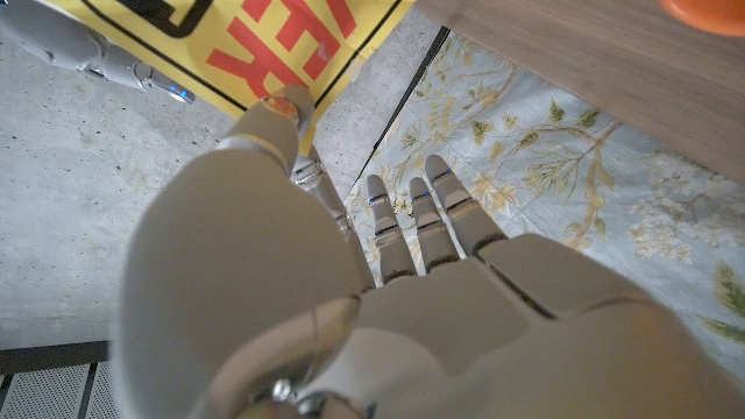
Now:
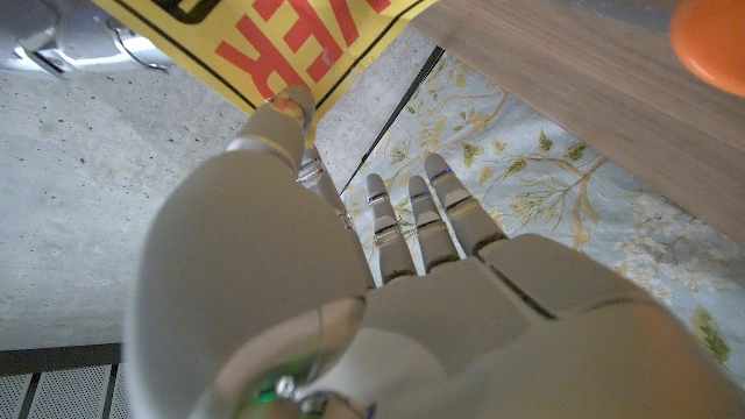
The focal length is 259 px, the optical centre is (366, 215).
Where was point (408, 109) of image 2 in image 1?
[416, 93]
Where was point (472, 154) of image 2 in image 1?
[482, 131]
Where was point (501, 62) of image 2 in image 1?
[506, 34]
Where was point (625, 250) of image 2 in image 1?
[642, 213]
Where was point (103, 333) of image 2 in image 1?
hidden
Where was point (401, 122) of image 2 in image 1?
[410, 107]
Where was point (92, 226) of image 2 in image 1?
[130, 228]
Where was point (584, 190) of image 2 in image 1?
[598, 156]
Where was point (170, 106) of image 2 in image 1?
[191, 110]
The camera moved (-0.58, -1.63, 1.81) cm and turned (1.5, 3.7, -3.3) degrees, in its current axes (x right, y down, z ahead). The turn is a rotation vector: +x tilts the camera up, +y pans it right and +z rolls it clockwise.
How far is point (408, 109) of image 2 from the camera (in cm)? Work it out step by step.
Match in image 1: (416, 93)
Lens distortion: small, but non-square pixels can throw off triangulation
Estimated depth ≈ 69.9 cm
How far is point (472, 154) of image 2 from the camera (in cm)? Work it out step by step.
Match in image 1: (482, 131)
Lens distortion: small
Corrected for the turn = (482, 131) rotated by (-1.5, -3.7, 3.3) degrees = (466, 147)
Shift in y = 147 − 154 = -7 px, too small to triangulate
Estimated depth ≈ 53.4 cm
